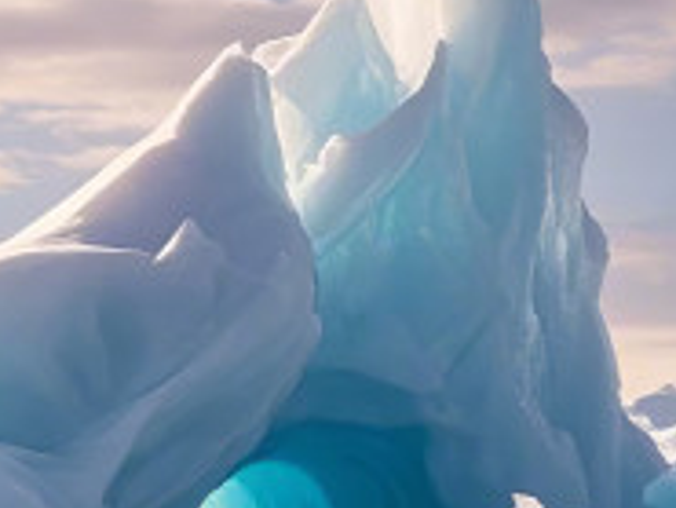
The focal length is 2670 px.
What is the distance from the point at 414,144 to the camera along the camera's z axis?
37.5m

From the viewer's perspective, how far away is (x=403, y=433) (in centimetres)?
4241

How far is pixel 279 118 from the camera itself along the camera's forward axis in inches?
1675

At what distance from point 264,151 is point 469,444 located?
643 cm

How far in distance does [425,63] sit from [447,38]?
3.36 feet

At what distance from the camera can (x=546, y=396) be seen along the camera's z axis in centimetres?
4261

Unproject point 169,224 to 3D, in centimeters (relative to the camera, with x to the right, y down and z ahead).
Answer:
(-212, -37, 3415)

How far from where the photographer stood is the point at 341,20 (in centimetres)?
4221

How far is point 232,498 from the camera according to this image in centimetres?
5434

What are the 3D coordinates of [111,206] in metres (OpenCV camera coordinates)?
(-2.87, -0.60, 34.38)

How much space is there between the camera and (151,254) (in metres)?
33.7

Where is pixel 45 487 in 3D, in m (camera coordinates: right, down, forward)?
(-3.33, 2.68, 30.89)

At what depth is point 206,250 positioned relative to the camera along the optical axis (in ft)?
106

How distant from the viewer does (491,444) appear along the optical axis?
40.0m
